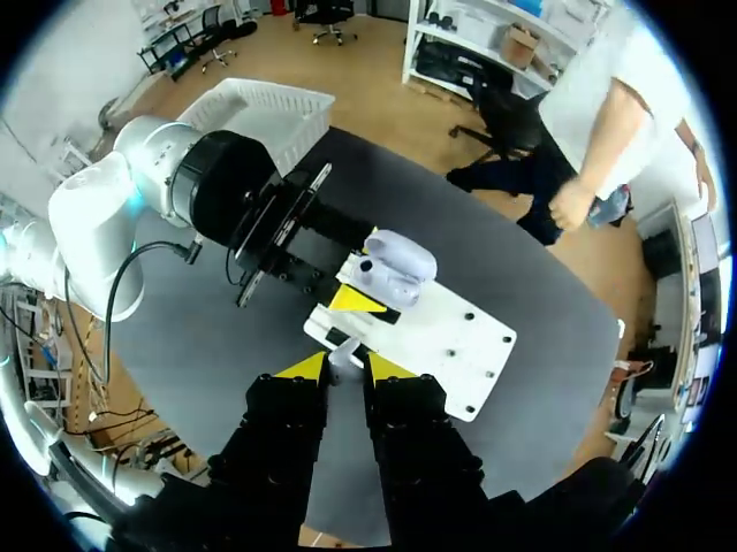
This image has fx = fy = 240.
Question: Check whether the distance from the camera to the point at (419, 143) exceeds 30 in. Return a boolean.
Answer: True

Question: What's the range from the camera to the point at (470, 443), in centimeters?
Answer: 28.4 cm.

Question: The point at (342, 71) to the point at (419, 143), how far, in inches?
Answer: 42.0 in.

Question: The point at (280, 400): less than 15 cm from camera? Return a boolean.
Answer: True

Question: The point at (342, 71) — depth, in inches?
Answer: 62.4 in.

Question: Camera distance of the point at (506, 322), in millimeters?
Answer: 334 mm.

